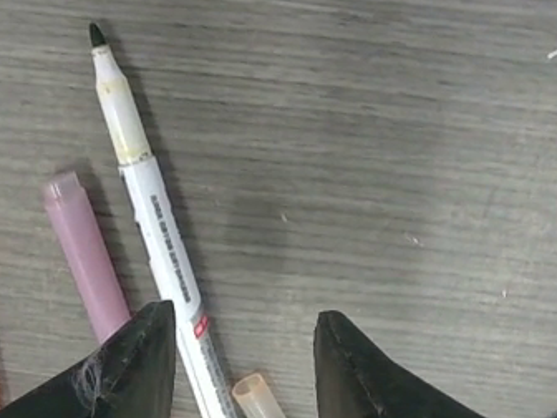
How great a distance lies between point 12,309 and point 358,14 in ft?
0.413

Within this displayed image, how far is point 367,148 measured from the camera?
6.63 inches

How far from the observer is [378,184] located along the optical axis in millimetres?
171

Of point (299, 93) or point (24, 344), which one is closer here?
point (299, 93)

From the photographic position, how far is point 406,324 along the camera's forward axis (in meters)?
0.183

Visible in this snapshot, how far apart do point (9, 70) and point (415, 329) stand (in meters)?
0.129

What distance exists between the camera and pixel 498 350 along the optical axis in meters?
0.184

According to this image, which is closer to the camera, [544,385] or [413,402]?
[413,402]

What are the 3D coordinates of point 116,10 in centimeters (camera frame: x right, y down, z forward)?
(-4.0, -4.9, 16.0)

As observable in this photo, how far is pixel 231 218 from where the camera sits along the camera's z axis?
175 millimetres

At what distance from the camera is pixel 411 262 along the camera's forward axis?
17.7 centimetres

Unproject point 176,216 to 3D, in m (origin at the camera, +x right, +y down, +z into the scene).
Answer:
(-0.028, 0.002, 0.175)

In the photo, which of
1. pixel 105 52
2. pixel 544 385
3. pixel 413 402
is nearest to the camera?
pixel 413 402

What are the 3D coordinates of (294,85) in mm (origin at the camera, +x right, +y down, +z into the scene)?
(4, -31, 164)

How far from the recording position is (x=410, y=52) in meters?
0.161

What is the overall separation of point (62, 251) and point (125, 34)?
6.2cm

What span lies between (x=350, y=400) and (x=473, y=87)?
9.9cm

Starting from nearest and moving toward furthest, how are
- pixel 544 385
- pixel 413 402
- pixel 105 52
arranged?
pixel 413 402, pixel 105 52, pixel 544 385

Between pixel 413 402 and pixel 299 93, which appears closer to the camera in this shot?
pixel 413 402

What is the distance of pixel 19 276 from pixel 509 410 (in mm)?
148

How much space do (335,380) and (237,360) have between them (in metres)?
0.085

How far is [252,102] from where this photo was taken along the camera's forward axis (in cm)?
16.6

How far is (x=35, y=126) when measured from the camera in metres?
0.169
